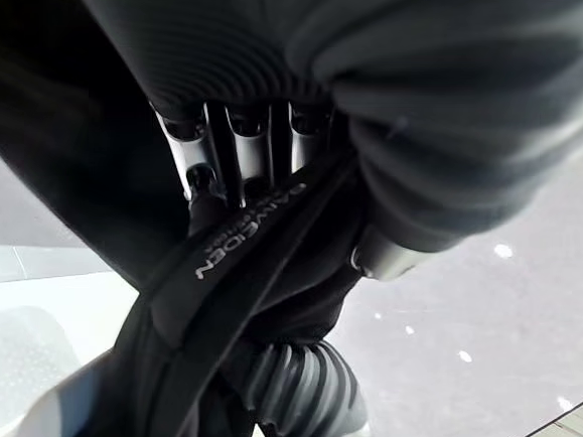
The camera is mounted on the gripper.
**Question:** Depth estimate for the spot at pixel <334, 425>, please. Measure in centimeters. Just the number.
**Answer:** 11.4

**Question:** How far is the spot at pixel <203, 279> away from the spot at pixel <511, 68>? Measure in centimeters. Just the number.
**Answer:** 7.0

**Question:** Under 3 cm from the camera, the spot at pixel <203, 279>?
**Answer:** nope

